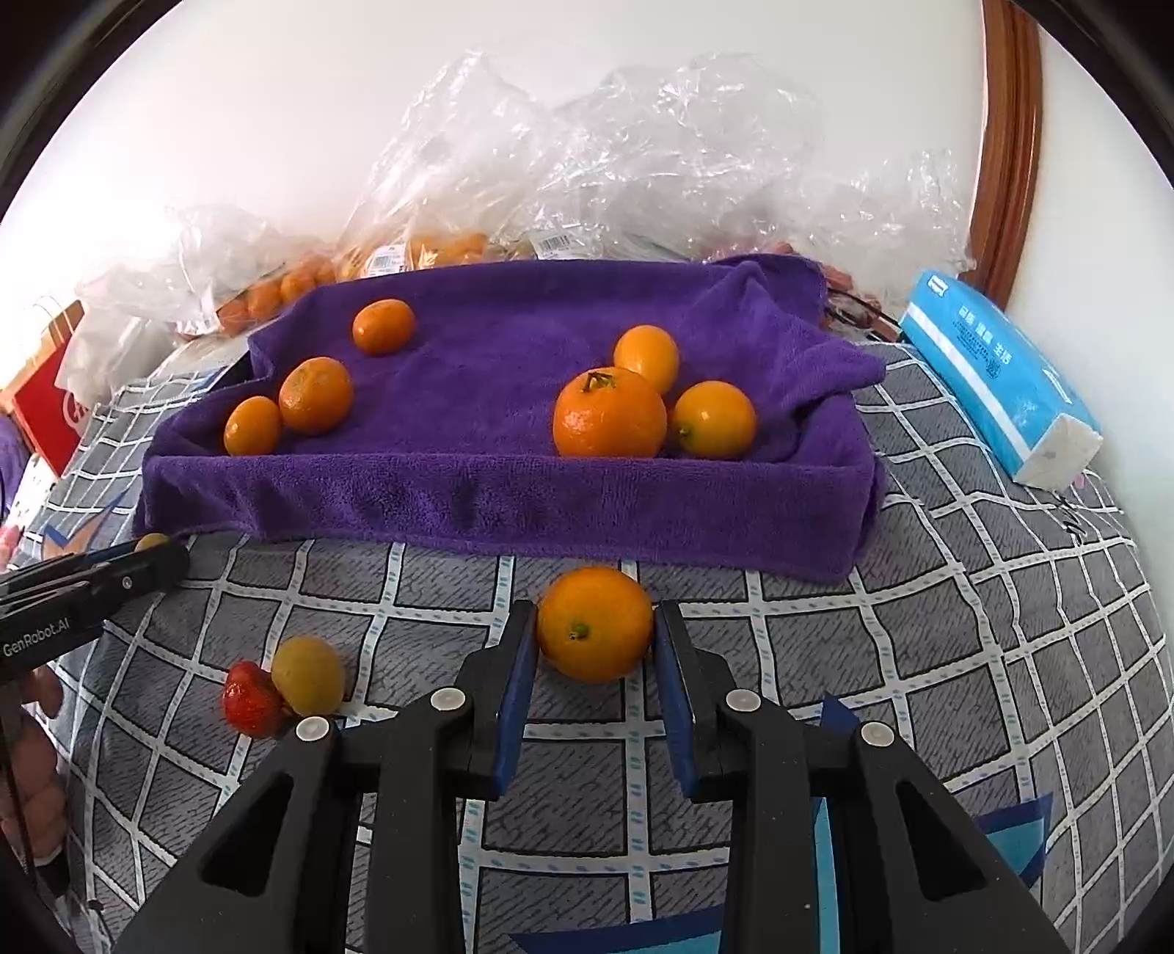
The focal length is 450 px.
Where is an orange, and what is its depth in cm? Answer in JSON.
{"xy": [593, 624], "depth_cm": 10.4}
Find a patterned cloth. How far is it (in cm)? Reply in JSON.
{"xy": [954, 587], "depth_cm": 12.6}
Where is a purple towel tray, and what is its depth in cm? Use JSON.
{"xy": [505, 505], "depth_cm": 14.3}
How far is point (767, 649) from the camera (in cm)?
13.0
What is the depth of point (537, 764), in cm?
10.8
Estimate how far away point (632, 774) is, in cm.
10.6
